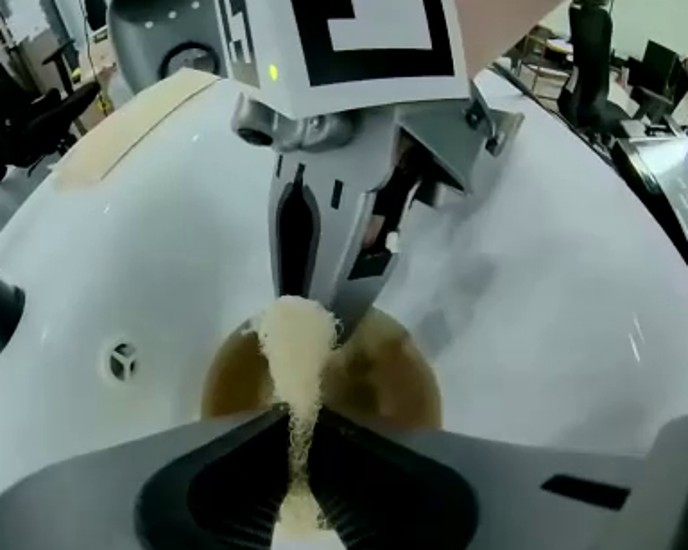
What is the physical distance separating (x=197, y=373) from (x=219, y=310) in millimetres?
50

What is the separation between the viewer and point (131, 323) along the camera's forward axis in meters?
0.11

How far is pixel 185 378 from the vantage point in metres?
0.13

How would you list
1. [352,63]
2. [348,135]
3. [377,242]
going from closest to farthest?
[352,63], [348,135], [377,242]

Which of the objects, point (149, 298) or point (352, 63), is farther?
point (149, 298)

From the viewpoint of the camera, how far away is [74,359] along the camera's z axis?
3.07 inches

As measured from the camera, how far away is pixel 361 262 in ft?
0.37

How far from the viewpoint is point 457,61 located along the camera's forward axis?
6.9cm

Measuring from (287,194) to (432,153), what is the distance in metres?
0.08

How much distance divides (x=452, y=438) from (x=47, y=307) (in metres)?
0.17

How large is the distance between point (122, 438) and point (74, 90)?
74.22 inches

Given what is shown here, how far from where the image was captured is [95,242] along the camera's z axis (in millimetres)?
108

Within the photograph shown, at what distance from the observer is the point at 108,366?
0.09m

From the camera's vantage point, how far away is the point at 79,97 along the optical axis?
0.83 m

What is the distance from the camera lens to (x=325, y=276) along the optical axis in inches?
4.63

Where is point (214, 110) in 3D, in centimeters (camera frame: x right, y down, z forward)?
(-11.0, -14.8, 19.9)

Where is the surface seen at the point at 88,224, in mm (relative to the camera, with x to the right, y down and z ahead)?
(-146, -30, 113)

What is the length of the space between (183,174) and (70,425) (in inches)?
6.29

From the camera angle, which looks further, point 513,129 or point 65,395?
point 513,129

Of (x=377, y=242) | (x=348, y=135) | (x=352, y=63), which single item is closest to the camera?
(x=352, y=63)

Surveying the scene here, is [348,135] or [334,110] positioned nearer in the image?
[334,110]

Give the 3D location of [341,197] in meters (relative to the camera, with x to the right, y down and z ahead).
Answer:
(-0.001, -0.029, 0.100)

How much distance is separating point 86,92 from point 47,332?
1.72 meters
